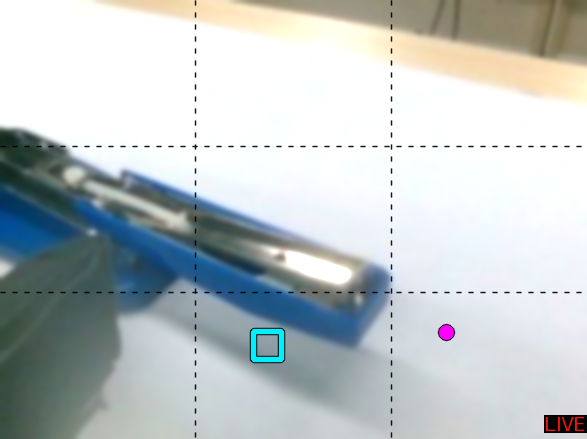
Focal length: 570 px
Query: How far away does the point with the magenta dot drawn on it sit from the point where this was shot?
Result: Estimated at 19.4 cm.
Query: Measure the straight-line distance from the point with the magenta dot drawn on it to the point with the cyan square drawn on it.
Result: 6.1 cm
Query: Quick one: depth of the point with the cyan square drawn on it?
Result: Maybe 19.3 cm.
